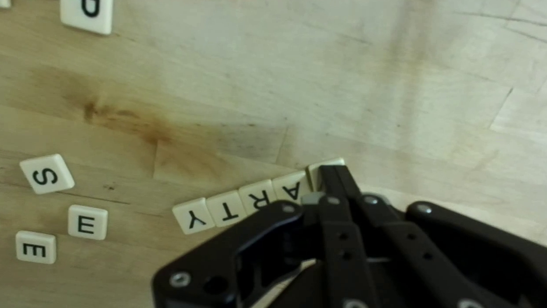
Prompt: Camera distance of the spot at (139, 35), in meters? Roughly is fine. Digits only.
Response: 0.14

Prompt: Say the depth of the spot at (332, 214). I need it in meters. Roughly is fine. Digits only.
Response: 0.12

Prompt: Compute the depth of the spot at (383, 97) in camera coordinates. I need it in meters. Roughly is fine. Digits only.
Response: 0.16

Prompt: Please verify whether the lens is less than 0.082 metres from the spot at (200, 105).
Response: no

Prompt: Looking at this photo, is the spot at (307, 154) or the spot at (225, 248) farther from where the picture was taken?
Response: spot at (307, 154)

